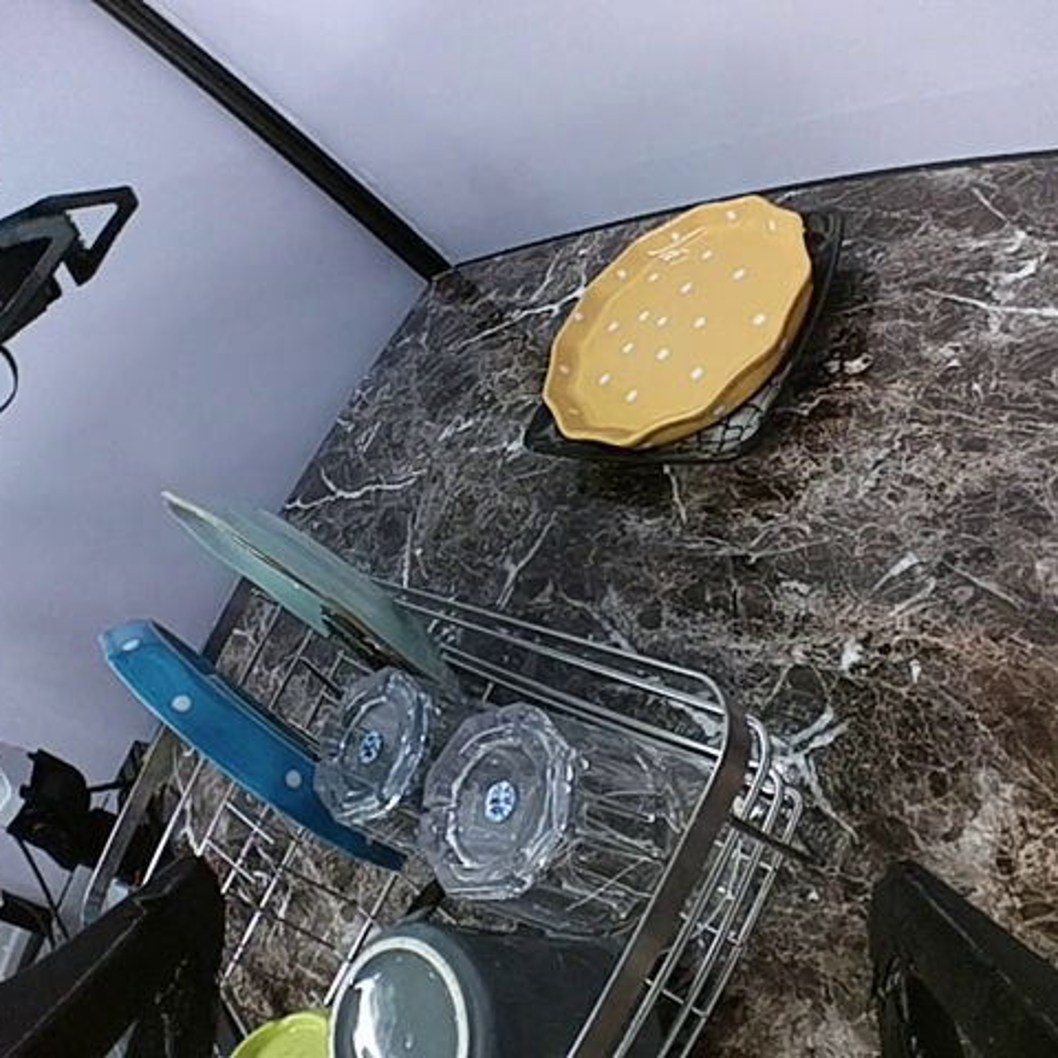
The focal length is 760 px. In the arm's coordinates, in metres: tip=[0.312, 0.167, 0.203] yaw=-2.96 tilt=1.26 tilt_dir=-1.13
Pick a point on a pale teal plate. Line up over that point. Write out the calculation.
Pale teal plate: at (294, 571)
Going straight down, the gripper lands at: (912, 977)
Offset right in the picture ≈ -0.161 m
Offset up in the picture ≈ 0.161 m
Picture right, in the arm's axes = (cos(yaw), sin(yaw)) = (cos(-2.96), sin(-2.96)) = (-0.984, -0.181)
Picture up, in the arm's axes = (-sin(yaw), cos(yaw)) = (0.181, -0.984)
Move = offset right · picture right + offset up · picture up = -0.161 · (-0.984, -0.181) + 0.161 · (0.181, -0.984) = (0.188, -0.129) m
Target = tip + move = (0.312, 0.167) + (0.188, -0.129) = (0.500, 0.038) m
Length of the move = √(0.188² + (-0.129)²) = 0.228 m
Lined up before the move (within 0.02 m)? 0.228 ≥ 0.02, so no
